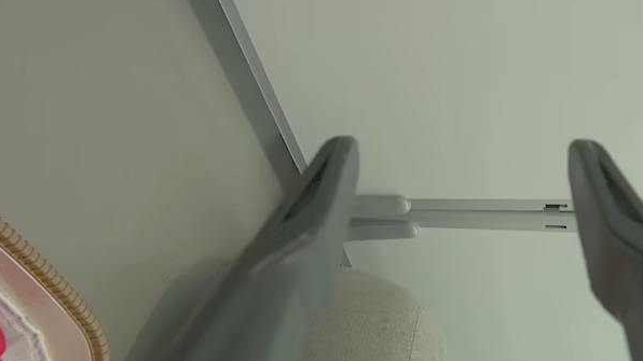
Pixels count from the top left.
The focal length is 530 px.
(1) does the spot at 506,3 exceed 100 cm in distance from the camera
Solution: Nope.
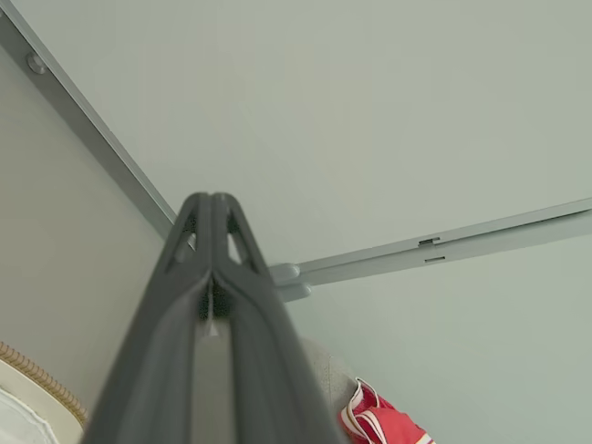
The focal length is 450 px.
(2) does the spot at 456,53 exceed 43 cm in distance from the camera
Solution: Yep.
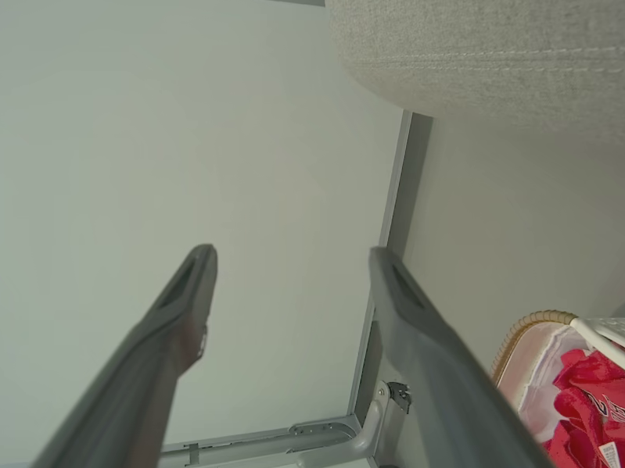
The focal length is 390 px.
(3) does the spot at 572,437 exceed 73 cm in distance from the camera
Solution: Nope.
